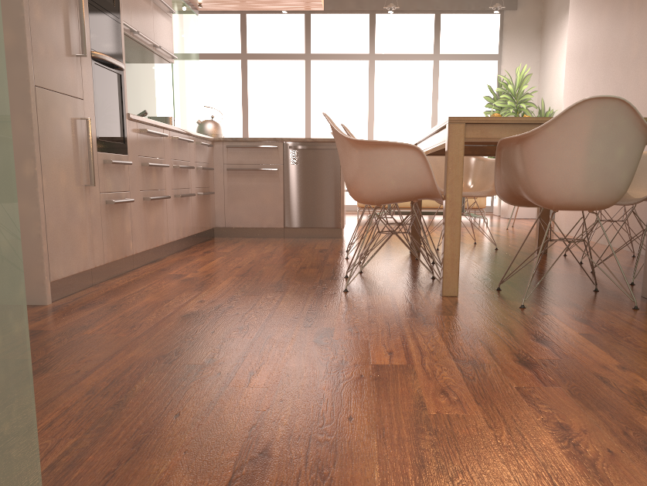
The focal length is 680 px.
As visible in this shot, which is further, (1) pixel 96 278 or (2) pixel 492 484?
(1) pixel 96 278

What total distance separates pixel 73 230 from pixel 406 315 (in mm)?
1613

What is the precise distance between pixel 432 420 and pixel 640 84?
15.1 feet

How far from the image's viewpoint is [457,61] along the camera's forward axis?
36.6ft

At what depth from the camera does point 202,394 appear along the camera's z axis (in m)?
1.70

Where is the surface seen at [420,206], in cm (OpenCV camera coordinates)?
(73, -27, 513)

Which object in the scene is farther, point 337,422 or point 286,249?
point 286,249

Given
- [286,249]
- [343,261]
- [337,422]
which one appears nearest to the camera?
[337,422]

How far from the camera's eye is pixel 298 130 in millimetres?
11366

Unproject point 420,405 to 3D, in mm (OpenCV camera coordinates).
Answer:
(234, 391, 1618)

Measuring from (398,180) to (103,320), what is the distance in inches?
58.3

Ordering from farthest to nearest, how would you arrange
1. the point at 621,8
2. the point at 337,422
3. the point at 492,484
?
the point at 621,8 > the point at 337,422 > the point at 492,484

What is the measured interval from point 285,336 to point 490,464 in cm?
118

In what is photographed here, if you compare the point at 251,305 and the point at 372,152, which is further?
the point at 372,152

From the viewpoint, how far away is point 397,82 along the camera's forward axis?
36.8ft

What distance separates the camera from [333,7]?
36.5 ft

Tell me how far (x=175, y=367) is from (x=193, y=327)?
1.77 ft

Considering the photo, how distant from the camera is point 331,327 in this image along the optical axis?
249 centimetres

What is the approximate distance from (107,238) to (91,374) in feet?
6.19

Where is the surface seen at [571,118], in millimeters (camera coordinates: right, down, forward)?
(987, -490, 2763)

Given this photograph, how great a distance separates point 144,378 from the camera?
184 centimetres

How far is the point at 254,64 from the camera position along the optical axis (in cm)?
1131

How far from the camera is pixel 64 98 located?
125 inches
